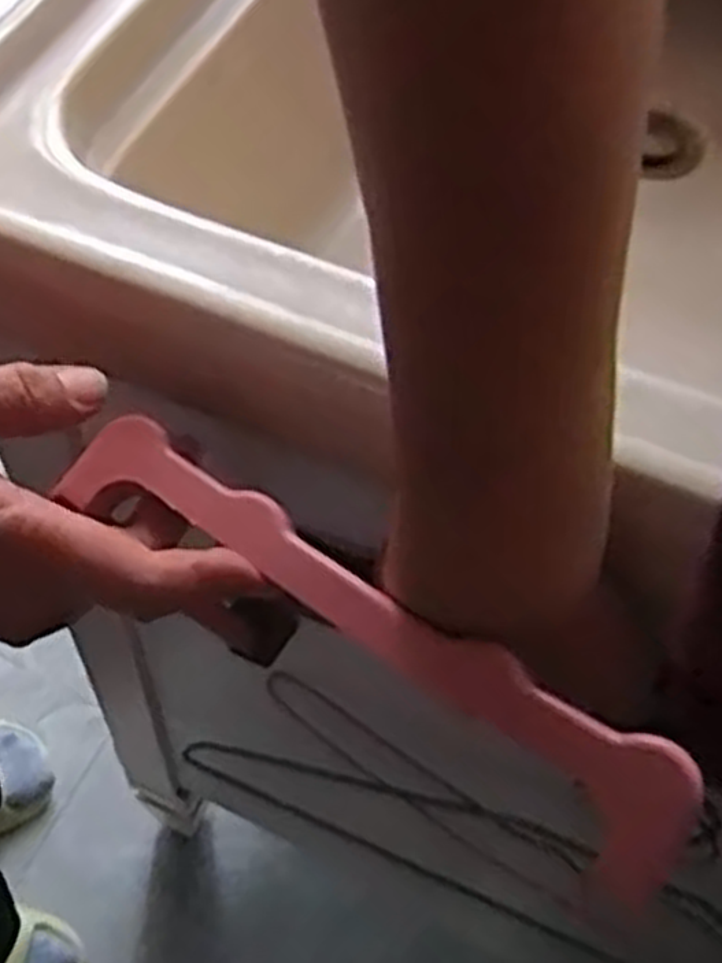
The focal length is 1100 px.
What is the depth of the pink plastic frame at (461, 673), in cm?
31.8
